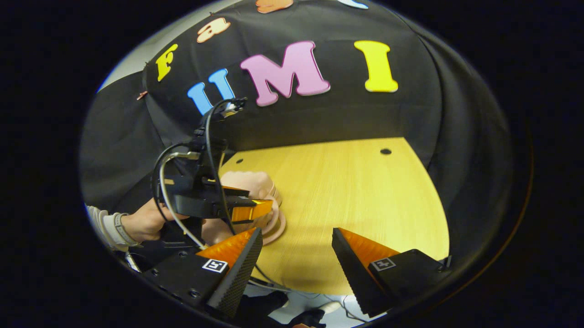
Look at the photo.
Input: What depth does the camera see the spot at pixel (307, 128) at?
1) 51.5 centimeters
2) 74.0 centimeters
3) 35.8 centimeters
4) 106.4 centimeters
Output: 2
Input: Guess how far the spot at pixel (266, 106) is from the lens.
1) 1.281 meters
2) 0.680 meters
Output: 2
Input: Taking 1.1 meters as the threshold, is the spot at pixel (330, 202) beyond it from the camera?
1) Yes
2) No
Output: 2
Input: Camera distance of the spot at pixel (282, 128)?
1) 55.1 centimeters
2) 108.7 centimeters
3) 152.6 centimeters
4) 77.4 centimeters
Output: 4
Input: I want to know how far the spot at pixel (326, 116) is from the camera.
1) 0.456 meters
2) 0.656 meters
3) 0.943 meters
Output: 2
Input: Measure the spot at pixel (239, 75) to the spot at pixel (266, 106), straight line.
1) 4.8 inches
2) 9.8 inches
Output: 2
